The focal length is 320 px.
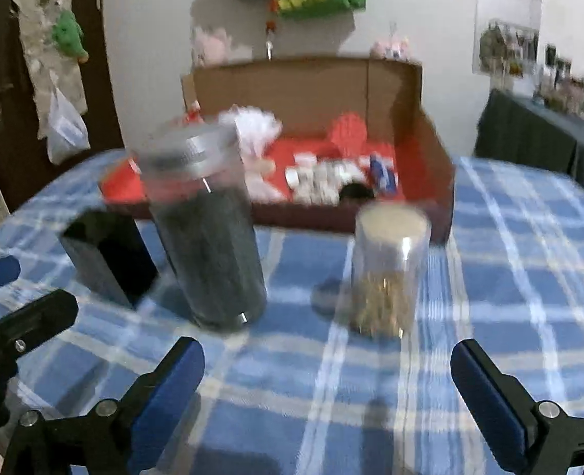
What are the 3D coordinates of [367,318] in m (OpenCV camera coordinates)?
(0.046, 0.050, 0.187)

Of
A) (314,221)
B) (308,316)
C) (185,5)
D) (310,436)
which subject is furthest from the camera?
(185,5)

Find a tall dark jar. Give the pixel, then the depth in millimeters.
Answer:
(206, 234), 160 millimeters

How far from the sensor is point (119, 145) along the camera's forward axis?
1.566m

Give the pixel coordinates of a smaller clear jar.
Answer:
[390,270]

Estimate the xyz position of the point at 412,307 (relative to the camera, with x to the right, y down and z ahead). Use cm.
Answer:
(7.3, 4.2, 17.9)

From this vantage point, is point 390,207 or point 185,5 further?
point 185,5

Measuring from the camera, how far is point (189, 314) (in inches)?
8.65

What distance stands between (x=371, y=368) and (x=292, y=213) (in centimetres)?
14.2

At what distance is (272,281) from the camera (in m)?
0.240

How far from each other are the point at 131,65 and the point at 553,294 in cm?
180.6

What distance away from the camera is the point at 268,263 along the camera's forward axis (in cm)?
25.6

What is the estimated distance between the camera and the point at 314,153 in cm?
44.3

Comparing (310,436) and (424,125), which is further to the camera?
(424,125)

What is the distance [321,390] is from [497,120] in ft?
3.985

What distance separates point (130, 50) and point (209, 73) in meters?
1.282

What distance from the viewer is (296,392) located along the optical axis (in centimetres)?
16.3

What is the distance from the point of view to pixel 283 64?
1.405 feet

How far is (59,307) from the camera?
11.2 cm
